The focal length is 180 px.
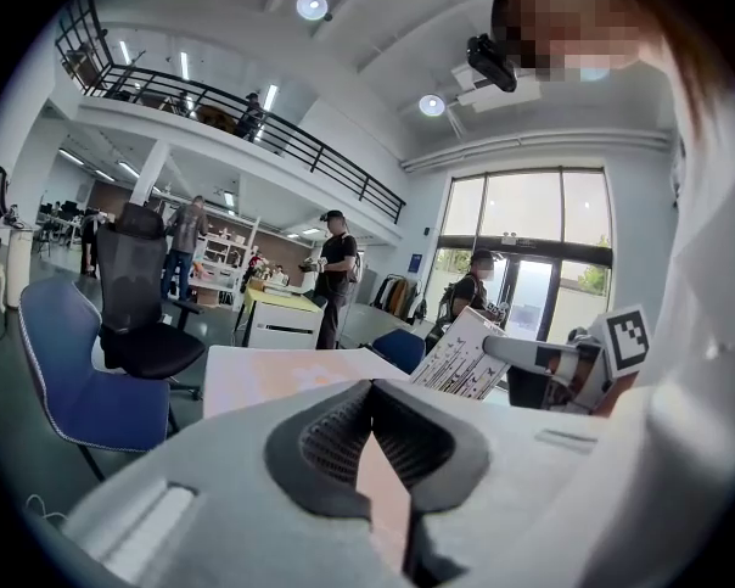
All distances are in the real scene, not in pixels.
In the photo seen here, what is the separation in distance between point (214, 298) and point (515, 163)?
6737 mm

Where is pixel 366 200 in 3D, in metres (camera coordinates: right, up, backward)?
(-0.022, 2.292, -4.190)

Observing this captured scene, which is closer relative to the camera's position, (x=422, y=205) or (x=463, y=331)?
(x=463, y=331)

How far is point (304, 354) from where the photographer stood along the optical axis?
685 millimetres

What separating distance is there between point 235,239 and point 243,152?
4.769 feet

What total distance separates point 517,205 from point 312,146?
4.374m

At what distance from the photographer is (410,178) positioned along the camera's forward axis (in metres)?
4.861

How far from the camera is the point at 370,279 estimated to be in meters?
5.074

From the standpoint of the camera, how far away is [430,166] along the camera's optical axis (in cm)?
412.6

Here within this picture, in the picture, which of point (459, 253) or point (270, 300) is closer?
point (270, 300)

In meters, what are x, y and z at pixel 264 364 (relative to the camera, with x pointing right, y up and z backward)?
(-0.326, -0.224, -0.521)

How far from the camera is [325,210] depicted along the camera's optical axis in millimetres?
3521

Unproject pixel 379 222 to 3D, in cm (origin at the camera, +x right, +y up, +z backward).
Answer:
(27.1, 171.9, -420.4)

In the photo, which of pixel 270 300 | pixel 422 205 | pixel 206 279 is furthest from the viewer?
pixel 422 205

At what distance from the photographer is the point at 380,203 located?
176.27 inches

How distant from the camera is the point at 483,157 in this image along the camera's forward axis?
3.215m

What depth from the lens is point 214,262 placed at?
253.6cm

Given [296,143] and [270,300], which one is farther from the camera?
[296,143]

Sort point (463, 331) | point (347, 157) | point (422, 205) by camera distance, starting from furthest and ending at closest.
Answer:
point (422, 205)
point (347, 157)
point (463, 331)

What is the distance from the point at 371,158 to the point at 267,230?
15.367 ft

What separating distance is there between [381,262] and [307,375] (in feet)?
15.479

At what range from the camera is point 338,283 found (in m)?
1.948

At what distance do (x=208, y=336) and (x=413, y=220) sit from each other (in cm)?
479.7
